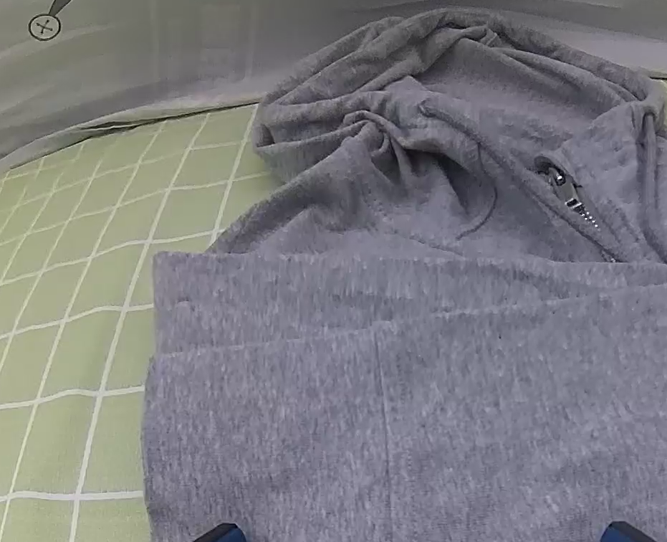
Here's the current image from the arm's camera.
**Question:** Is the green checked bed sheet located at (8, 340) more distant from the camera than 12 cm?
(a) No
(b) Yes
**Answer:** (b)

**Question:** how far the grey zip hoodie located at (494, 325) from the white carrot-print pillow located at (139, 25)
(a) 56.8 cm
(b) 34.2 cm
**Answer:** (b)

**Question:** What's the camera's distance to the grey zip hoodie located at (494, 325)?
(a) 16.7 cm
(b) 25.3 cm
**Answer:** (a)

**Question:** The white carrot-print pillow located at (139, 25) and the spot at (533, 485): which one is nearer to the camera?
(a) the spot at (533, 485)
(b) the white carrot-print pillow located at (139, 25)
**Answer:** (a)

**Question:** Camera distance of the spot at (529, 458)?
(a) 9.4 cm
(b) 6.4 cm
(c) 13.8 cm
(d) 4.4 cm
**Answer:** (c)

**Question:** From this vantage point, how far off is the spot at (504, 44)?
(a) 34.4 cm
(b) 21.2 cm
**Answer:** (a)

